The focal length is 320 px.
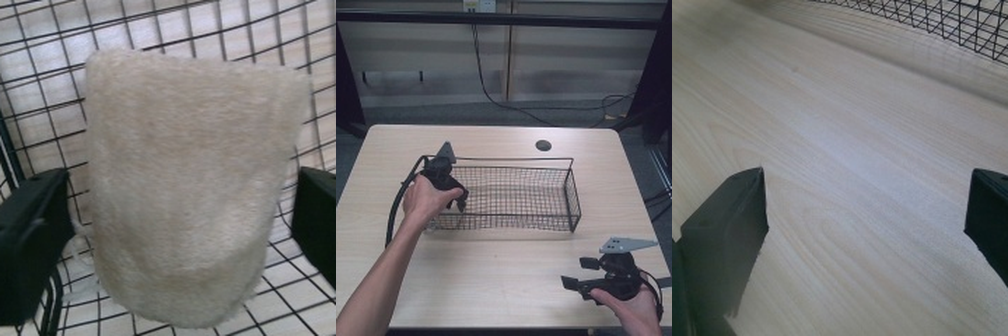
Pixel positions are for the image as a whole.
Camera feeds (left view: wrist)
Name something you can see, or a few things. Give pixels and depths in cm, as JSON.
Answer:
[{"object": "cream fleece cloth", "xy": [184, 189], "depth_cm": 7.9}]

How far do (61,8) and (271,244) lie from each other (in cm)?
14.2

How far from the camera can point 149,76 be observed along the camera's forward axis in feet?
0.24

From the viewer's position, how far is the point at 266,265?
0.542 ft

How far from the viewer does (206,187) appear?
7.9 centimetres

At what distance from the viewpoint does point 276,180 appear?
0.08m

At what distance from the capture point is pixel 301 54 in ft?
0.47

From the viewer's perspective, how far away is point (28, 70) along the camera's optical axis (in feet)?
0.39

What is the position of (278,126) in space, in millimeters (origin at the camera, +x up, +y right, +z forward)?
(10, 27, 78)

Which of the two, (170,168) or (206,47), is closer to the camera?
(170,168)

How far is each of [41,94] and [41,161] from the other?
0.03 m

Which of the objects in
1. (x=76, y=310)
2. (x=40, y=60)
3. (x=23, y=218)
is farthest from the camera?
(x=76, y=310)

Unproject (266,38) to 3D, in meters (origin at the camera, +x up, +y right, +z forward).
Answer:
(0.056, 0.042, 0.138)

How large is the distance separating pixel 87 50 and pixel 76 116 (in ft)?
0.09

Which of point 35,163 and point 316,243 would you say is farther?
point 35,163

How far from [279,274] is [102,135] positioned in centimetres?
13.8

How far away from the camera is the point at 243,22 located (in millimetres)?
134

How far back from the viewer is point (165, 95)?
7.3 centimetres
